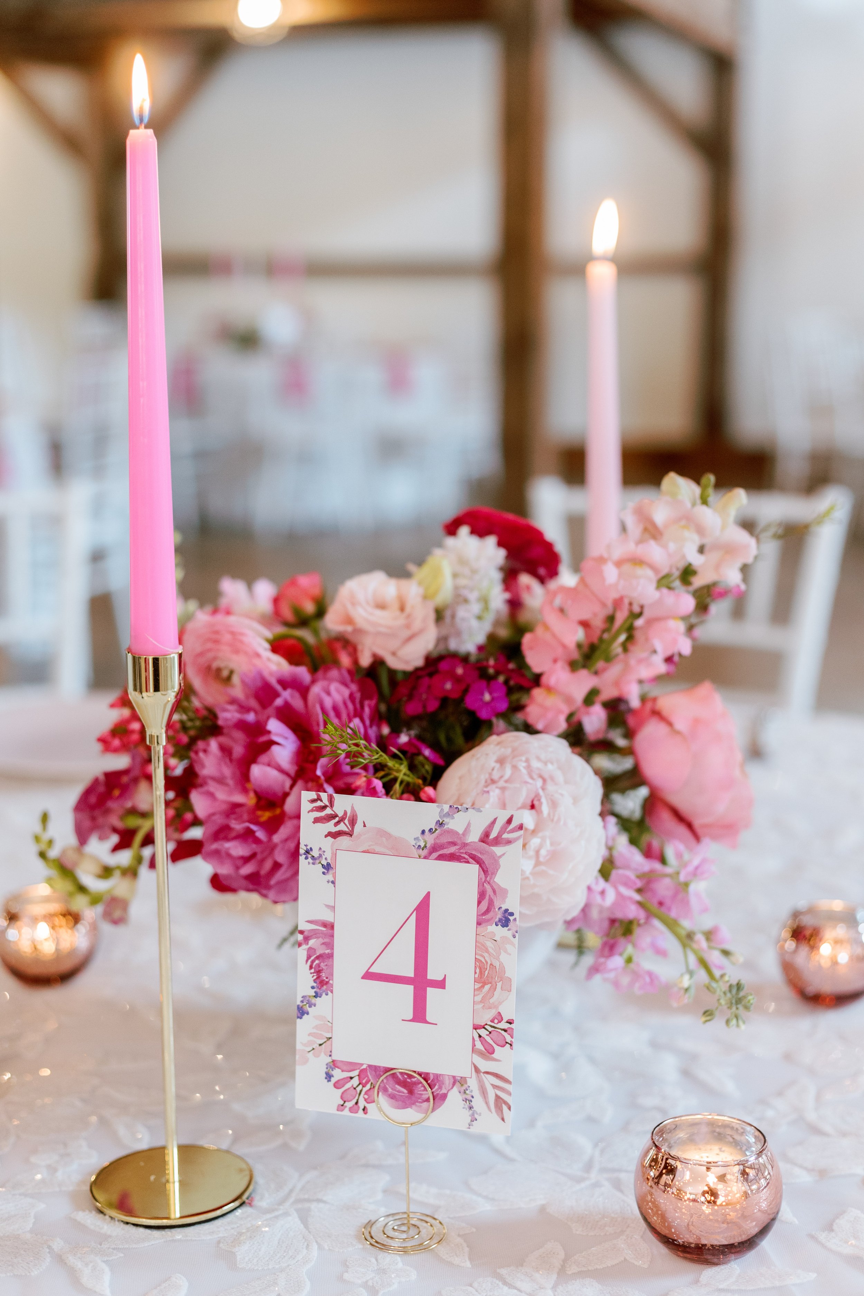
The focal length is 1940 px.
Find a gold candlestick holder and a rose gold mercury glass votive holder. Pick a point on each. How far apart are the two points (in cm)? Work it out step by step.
Gold candlestick holder: at (167, 1166), depth ≈ 97.3 cm
Rose gold mercury glass votive holder: at (707, 1187), depth ≈ 91.2 cm
Gap in the image plane ≈ 26.2 cm
Depth gap = 97.3 − 91.2 = 6.1 cm
Distance = √(gap in the image plane² + depth gap²) = √(26.2² + 6.1²) = 26.9 cm
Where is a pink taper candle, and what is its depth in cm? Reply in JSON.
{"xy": [147, 397], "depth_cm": 87.2}
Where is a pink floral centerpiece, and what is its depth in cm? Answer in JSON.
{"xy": [464, 727], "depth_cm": 108.1}
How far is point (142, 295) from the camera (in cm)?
86.2
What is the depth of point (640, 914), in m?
1.025
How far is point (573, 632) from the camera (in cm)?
103.1
